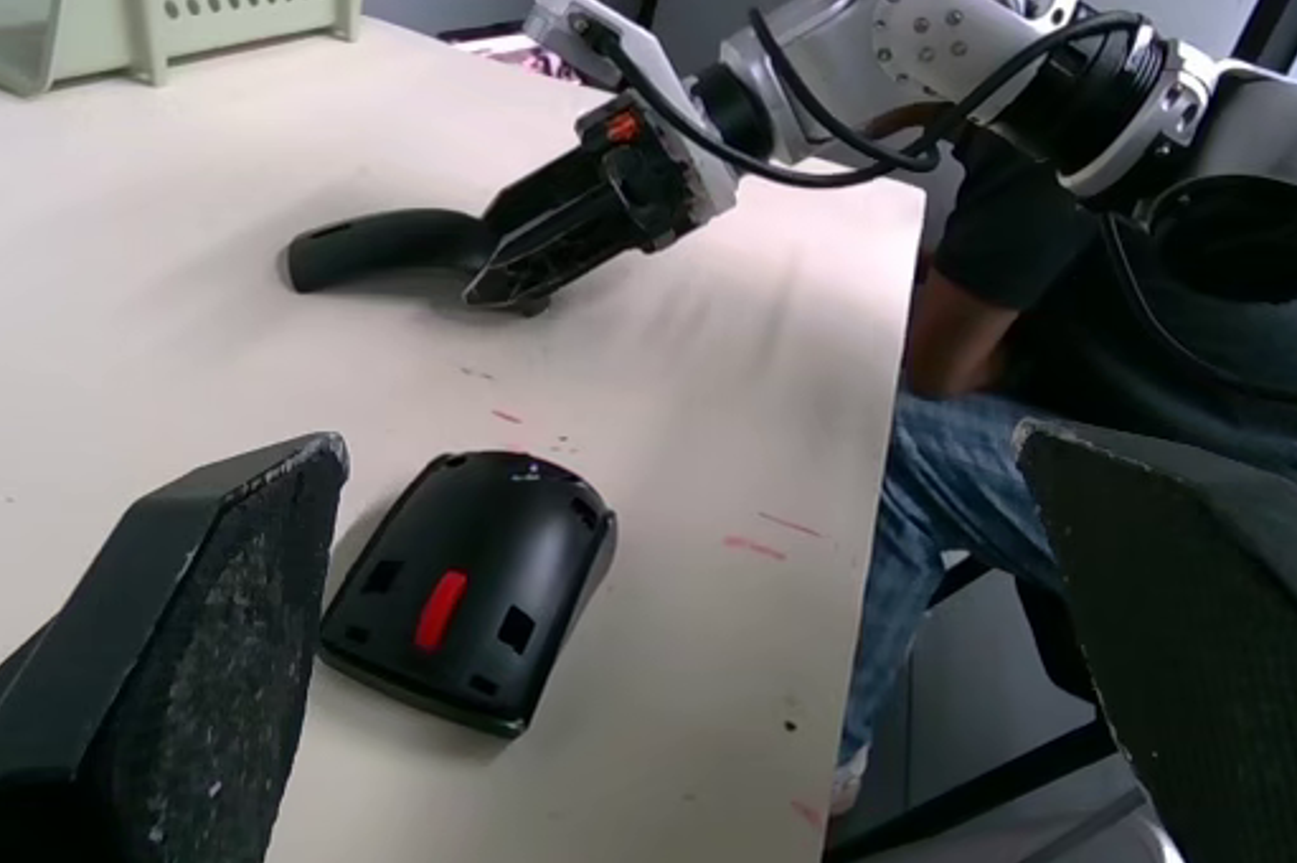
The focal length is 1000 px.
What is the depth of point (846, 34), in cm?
39.0
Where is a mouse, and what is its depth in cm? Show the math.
Position in the image: (463, 600)
Edges: (374, 530), (572, 629)
Size in the image = sqrt((572 - 374)^2 + (629 - 530)^2) = 221 px
Real size: about 5.6 cm
Distance = focal length * real size / size in the image = 1000 * 5.6 / 221 = 25.3 cm
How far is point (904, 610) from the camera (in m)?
1.025
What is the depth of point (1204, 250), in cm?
37.5
